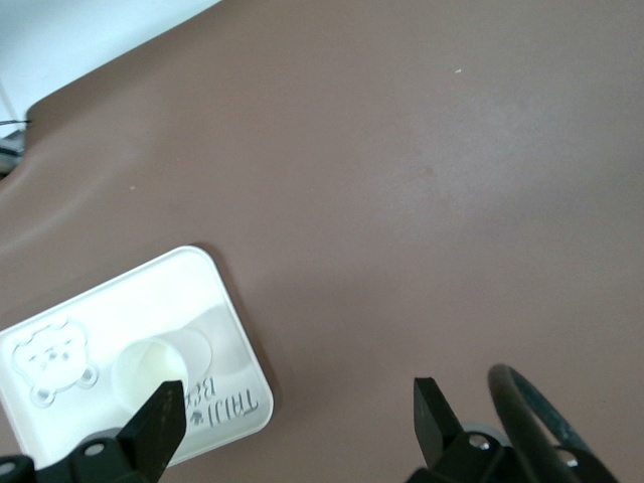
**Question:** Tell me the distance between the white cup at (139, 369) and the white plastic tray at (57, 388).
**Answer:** 10.9 centimeters.

